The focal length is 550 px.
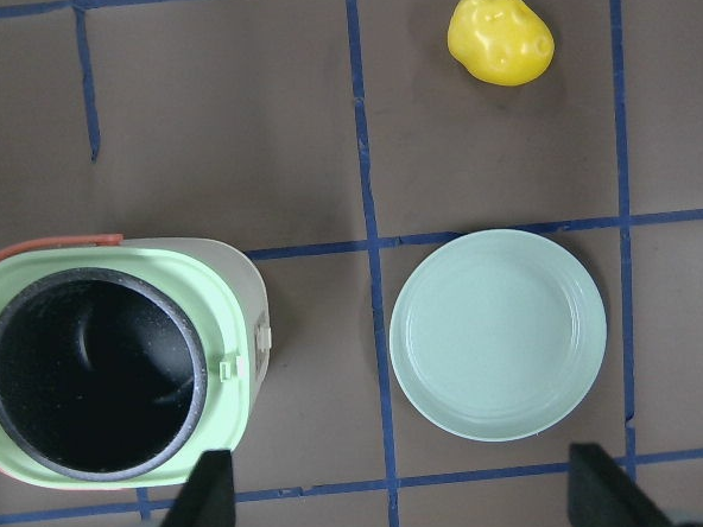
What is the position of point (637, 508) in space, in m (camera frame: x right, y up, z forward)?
(0.060, -0.051, 0.114)

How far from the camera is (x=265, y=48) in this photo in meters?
0.489

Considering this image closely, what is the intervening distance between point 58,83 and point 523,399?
51.7cm

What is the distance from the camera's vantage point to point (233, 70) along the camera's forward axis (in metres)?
0.492

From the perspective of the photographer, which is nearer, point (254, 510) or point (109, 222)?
point (109, 222)

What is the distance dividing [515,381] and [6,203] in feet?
1.647

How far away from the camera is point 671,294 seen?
0.517 meters

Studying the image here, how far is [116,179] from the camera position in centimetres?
50.5

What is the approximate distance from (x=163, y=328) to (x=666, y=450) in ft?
1.621

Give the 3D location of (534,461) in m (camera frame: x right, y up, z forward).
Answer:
(0.180, -0.195, 0.539)

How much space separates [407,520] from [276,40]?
47.5 centimetres

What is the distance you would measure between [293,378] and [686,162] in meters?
0.420

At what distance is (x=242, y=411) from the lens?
0.359m

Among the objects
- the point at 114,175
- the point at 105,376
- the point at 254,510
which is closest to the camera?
the point at 105,376

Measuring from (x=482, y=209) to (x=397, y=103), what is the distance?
0.409 feet

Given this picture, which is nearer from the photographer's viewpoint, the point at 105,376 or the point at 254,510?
the point at 105,376

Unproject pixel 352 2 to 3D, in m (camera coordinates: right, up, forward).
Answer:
(0.001, 0.231, 0.483)

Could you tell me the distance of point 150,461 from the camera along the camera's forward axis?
344mm

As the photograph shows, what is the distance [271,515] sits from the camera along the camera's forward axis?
0.549 m

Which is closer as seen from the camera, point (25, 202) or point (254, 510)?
point (25, 202)

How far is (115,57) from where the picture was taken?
49.1 centimetres

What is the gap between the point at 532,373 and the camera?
517mm

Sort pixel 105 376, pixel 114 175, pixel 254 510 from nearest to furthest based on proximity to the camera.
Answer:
1. pixel 105 376
2. pixel 114 175
3. pixel 254 510
